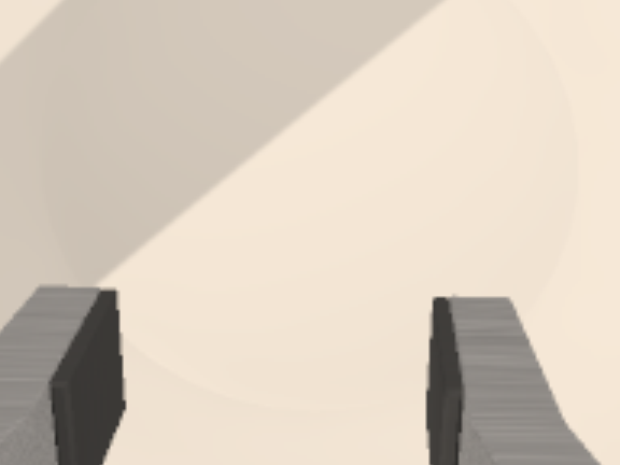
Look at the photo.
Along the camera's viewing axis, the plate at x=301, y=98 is 0.236 m out.
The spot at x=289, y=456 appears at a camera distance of 0.281 m.
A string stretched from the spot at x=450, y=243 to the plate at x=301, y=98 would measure 0.058 m.
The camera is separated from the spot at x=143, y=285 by 0.264 m.
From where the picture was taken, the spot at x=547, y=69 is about 0.227 m away.
